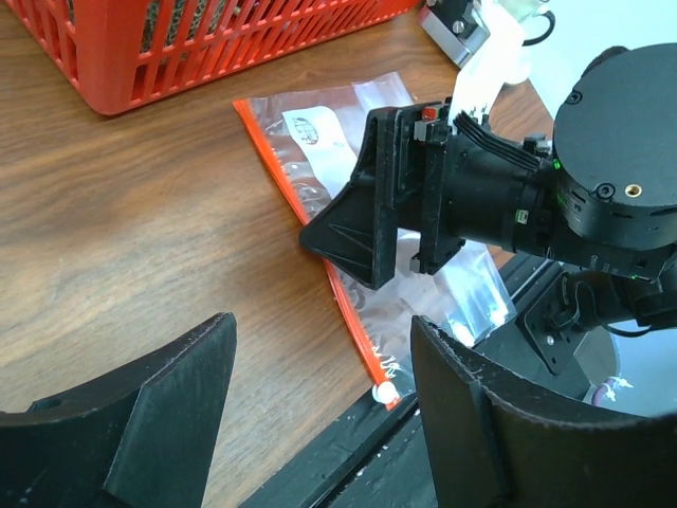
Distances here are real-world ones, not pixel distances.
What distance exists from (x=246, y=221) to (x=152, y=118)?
0.312ft

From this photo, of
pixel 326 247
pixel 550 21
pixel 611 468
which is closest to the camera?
pixel 611 468

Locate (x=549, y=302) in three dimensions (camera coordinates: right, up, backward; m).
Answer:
(0.221, -0.048, -0.443)

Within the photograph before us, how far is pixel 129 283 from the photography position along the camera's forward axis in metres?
0.242

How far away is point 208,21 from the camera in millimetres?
229

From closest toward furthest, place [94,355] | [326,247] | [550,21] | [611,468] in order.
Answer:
[611,468], [94,355], [326,247], [550,21]

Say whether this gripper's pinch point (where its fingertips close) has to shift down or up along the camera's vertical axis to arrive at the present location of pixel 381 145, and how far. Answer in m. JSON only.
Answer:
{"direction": "up", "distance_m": 0.081}

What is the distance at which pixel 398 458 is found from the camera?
0.297m

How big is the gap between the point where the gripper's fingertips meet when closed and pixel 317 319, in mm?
155

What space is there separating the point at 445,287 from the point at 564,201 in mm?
222

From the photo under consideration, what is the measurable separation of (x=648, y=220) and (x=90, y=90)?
0.280 m

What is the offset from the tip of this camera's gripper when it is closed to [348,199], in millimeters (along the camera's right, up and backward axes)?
(10, 60, -103)

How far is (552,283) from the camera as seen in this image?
0.459m

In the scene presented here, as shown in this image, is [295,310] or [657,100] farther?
[295,310]

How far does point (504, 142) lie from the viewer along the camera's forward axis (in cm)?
21.8

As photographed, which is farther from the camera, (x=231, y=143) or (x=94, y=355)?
(x=231, y=143)

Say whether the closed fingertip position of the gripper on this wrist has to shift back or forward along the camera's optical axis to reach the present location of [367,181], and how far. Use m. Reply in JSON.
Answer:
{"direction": "forward", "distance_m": 0.082}

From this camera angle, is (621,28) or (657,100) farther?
(621,28)

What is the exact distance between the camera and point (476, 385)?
8.6 cm

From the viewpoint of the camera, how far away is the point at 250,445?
0.819 ft

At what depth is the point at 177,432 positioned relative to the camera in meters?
0.096

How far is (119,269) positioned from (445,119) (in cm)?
20.3

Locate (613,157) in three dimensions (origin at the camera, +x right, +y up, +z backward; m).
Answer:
(0.086, 0.032, -0.130)

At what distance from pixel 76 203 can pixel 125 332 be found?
8.2 cm

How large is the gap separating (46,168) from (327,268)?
0.189m

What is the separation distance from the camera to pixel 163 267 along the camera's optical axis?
0.838 feet

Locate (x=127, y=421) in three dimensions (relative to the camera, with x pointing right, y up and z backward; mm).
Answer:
(-40, -30, -74)
